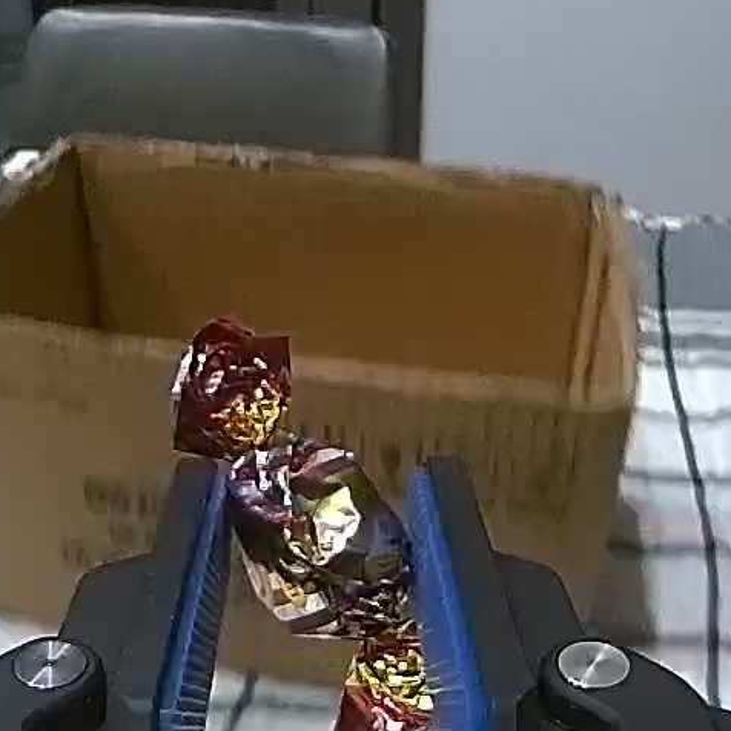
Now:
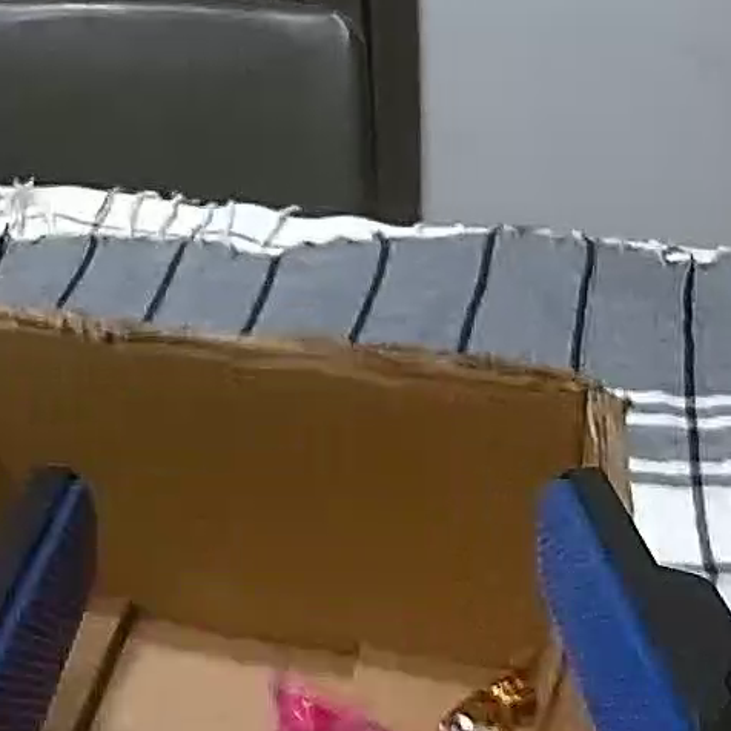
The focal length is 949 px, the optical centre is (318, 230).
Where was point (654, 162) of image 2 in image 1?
[632, 207]
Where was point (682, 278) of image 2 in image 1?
[655, 239]
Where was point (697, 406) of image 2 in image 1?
[668, 320]
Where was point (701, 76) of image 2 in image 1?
[676, 128]
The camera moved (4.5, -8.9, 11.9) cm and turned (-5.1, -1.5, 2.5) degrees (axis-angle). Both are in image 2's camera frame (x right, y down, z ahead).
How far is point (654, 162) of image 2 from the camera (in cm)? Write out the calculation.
Same point in image 1: (632, 207)
Lens distortion: too large to triangulate
Estimated depth ≈ 133.9 cm
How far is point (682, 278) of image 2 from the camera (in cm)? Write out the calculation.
Same point in image 1: (655, 239)
Lens distortion: too large to triangulate
Estimated depth ≈ 52.2 cm
